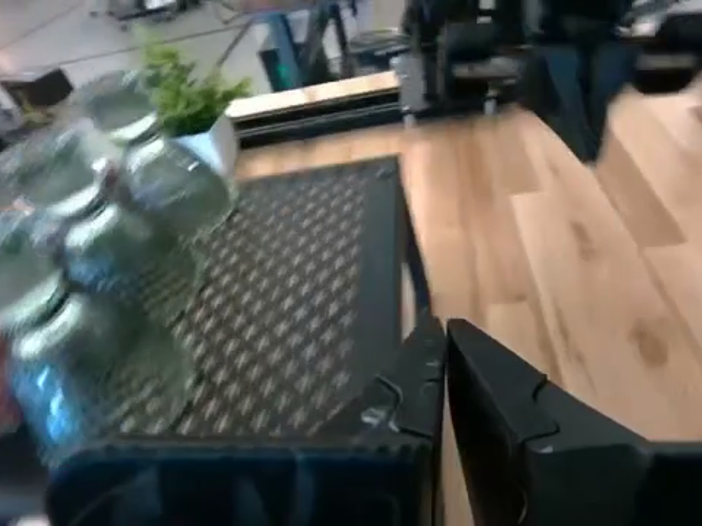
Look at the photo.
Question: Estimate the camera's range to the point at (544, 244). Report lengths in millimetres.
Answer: It's roughly 412 mm from the lens.

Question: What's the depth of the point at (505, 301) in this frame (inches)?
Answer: 14.8 in, roughly.

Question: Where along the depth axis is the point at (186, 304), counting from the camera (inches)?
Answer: I'd say 10.2 in.

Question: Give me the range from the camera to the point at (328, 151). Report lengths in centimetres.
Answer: It's roughly 63.2 cm from the lens.

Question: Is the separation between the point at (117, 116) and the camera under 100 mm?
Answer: no

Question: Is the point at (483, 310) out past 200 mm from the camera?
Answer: yes

